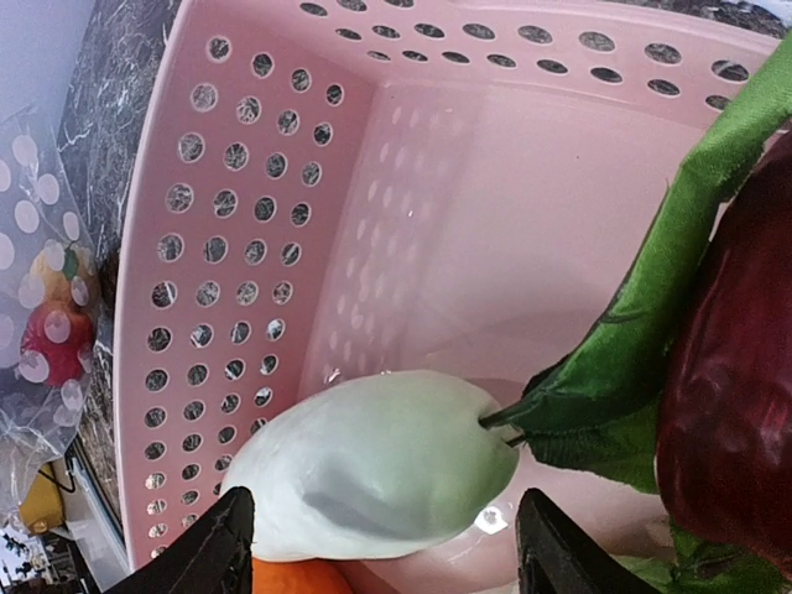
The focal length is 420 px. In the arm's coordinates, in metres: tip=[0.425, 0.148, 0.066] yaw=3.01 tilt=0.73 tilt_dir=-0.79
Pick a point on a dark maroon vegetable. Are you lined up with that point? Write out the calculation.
Dark maroon vegetable: at (724, 432)
Spot straight below the gripper: (386, 513)
Error right in the image ≈ 0.067 m
Error up in the image ≈ 0.034 m
Image right, in the arm's axes = (cos(yaw), sin(yaw)) = (cos(3.01), sin(3.01)) = (-0.991, 0.131)
Image up, in the arm's axes = (-sin(yaw), cos(yaw)) = (-0.131, -0.991)
Move = error right · image right + error up · image up = 0.067 · (-0.991, 0.131) + 0.034 · (-0.131, -0.991) = (-0.071, -0.025) m
New position = tip + move = (0.425, 0.148) + (-0.071, -0.025) = (0.354, 0.123) m
Distance to move = √((-0.071)² + (-0.025)²) = 0.075 m
Lined up (within 0.02 m)? 0.075 ≥ 0.02, so no
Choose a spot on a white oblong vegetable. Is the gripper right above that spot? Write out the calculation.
White oblong vegetable: at (380, 467)
Spot straight below the gripper: (386, 513)
Error right in the image ≈ 0.000 m
Error up in the image ≈ 0.014 m
Image right, in the arm's axes = (cos(yaw), sin(yaw)) = (cos(3.01), sin(3.01)) = (-0.991, 0.131)
Image up, in the arm's axes = (-sin(yaw), cos(yaw)) = (-0.131, -0.991)
Move = error right · image right + error up · image up = 0.000 · (-0.991, 0.131) + 0.014 · (-0.131, -0.991) = (-0.002, -0.014) m
New position = tip + move = (0.425, 0.148) + (-0.002, -0.014) = (0.423, 0.134) m
Distance to move = √((-0.002)² + (-0.014)²) = 0.014 m
Lined up (within 0.02 m)? 0.014 < 0.02, so yes
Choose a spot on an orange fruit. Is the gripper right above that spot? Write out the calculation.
Orange fruit: at (314, 576)
Spot straight below the gripper: (386, 513)
Error right in the image ≈ -0.054 m
Error up in the image ≈ -0.063 m
Image right, in the arm's axes = (cos(yaw), sin(yaw)) = (cos(3.01), sin(3.01)) = (-0.991, 0.131)
Image up, in the arm's axes = (-sin(yaw), cos(yaw)) = (-0.131, -0.991)
Move = error right · image right + error up · image up = -0.054 · (-0.991, 0.131) + (-0.063) · (-0.131, -0.991) = (0.062, 0.055) m
New position = tip + move = (0.425, 0.148) + (0.062, 0.055) = (0.487, 0.203) m
Distance to move = √(0.062² + 0.055²) = 0.083 m
Lined up (within 0.02 m)? 0.083 ≥ 0.02, so no
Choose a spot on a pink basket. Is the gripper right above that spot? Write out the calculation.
Pink basket: at (384, 185)
Spot straight below the gripper: (386, 513)
Error right in the image ≈ -0.033 m
Error up in the image ≈ 0.092 m
Image right, in the arm's axes = (cos(yaw), sin(yaw)) = (cos(3.01), sin(3.01)) = (-0.991, 0.131)
Image up, in the arm's axes = (-sin(yaw), cos(yaw)) = (-0.131, -0.991)
Move = error right · image right + error up · image up = -0.033 · (-0.991, 0.131) + 0.092 · (-0.131, -0.991) = (0.021, -0.095) m
New position = tip + move = (0.425, 0.148) + (0.021, -0.095) = (0.446, 0.053) m
Distance to move = √(0.021² + (-0.095)²) = 0.097 m
Lined up (within 0.02 m)? 0.097 ≥ 0.02, so no
